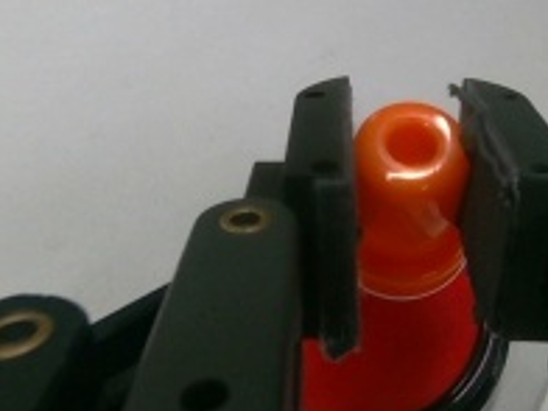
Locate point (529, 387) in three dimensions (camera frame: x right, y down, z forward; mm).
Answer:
(57, 41, 129)

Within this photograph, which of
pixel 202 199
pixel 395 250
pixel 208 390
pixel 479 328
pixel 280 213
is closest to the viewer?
pixel 208 390

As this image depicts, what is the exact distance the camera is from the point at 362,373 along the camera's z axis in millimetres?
121

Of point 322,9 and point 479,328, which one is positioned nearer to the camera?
point 479,328

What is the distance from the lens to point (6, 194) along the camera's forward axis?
0.16 metres

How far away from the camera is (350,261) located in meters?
0.08

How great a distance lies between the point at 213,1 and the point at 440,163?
137 mm

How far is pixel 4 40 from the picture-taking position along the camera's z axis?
0.20 metres

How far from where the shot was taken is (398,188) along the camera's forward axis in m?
0.10

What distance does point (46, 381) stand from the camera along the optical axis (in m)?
0.06

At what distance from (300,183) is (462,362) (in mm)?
67

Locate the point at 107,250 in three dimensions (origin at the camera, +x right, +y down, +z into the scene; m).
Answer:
(-0.039, 0.011, 0.153)

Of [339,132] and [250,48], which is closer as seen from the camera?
[339,132]

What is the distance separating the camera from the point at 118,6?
0.20m

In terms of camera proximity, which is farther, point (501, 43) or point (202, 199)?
point (501, 43)

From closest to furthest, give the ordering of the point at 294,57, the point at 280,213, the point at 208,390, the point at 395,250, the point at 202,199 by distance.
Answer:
1. the point at 208,390
2. the point at 280,213
3. the point at 395,250
4. the point at 202,199
5. the point at 294,57

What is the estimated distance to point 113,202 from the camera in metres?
0.16

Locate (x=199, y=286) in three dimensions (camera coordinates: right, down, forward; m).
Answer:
(-0.007, 0.008, 0.064)

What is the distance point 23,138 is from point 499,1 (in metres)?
0.16

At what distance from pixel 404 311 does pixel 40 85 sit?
0.409 feet

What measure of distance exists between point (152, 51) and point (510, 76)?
0.370 ft

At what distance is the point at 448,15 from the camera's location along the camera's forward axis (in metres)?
0.20

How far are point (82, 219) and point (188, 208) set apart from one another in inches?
1.01
